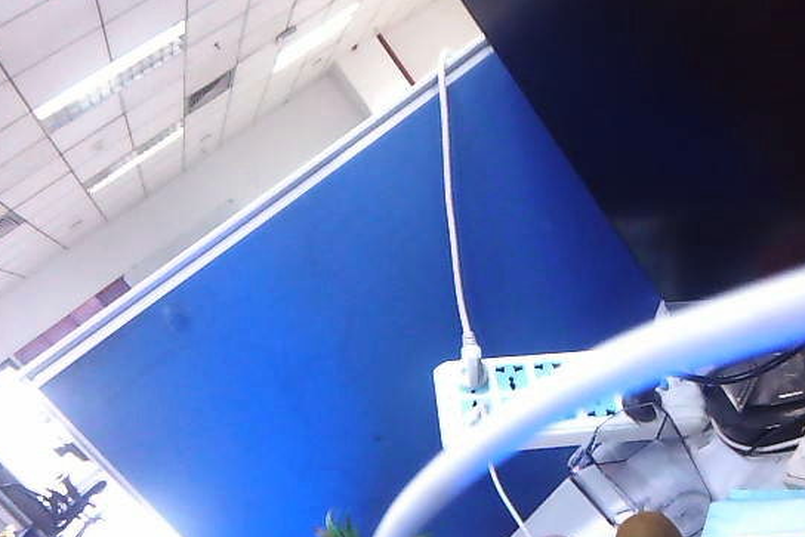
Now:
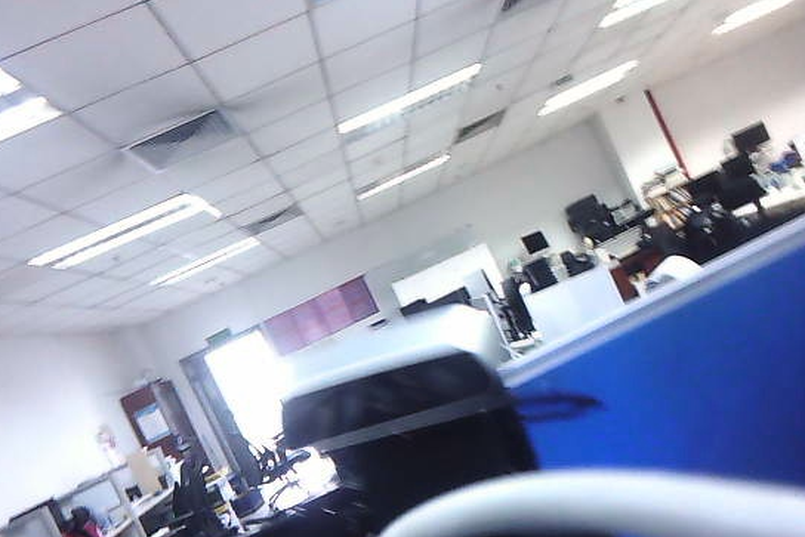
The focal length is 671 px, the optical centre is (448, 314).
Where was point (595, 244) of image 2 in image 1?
hidden
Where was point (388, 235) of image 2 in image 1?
[139, 227]
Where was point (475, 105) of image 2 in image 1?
[198, 68]
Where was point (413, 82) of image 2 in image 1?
[112, 49]
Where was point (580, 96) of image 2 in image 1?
[311, 47]
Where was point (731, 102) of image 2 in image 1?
[457, 35]
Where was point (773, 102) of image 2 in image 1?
hidden
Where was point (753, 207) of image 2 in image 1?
hidden
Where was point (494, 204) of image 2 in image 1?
[250, 173]
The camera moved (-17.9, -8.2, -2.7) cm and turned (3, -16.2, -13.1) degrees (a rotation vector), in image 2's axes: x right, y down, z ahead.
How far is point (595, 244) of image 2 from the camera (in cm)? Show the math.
Match in image 1: hidden, so can't triangulate
Estimated depth ~ 616.5 cm
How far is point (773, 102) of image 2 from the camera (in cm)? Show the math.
Match in image 1: hidden, so can't triangulate
Estimated depth ~ 618.8 cm
